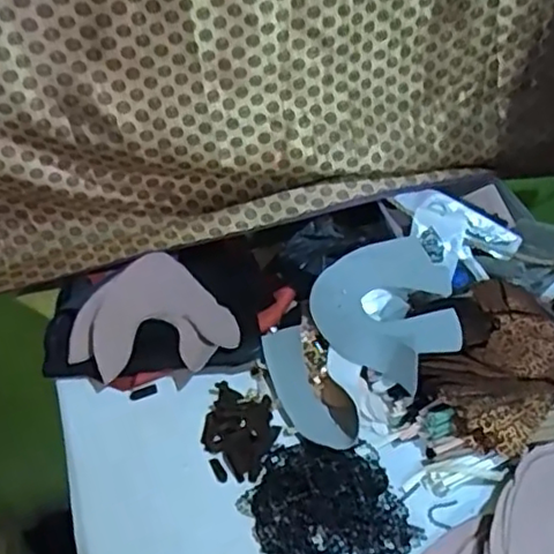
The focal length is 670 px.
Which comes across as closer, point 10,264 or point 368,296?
point 368,296

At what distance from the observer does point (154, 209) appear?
0.922 meters

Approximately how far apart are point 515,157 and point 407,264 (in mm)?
289

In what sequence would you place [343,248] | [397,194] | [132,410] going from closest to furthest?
[132,410]
[343,248]
[397,194]

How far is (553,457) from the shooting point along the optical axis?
70.7cm

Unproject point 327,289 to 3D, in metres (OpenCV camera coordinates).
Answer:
(0.060, 0.014, 0.814)

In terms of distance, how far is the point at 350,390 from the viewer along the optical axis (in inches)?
30.30

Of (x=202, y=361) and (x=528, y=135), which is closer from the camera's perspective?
(x=202, y=361)

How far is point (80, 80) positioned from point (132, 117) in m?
0.071

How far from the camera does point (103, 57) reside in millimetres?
721

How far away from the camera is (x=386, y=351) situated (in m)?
0.783

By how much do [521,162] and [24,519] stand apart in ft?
3.851

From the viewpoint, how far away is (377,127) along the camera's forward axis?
34.56 inches

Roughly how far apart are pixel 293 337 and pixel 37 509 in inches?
34.43

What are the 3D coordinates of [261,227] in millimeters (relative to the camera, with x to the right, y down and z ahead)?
(-21, -66, 903)

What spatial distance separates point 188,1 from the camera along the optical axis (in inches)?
27.53

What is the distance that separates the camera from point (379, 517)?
26.70 inches

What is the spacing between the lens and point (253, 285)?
927mm

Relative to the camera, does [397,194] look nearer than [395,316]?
No

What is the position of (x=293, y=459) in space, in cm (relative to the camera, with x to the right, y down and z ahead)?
(1.7, 19.1, 71.4)

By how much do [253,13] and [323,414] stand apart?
452 millimetres

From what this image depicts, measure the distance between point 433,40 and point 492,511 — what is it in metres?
0.543

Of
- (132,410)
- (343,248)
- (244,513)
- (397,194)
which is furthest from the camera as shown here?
(397,194)
